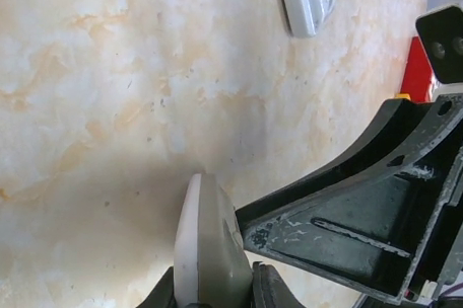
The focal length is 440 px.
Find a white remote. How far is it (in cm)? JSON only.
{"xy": [210, 259], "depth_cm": 11.2}
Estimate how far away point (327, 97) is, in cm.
36.9
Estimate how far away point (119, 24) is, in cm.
18.4
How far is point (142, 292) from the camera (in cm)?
21.5
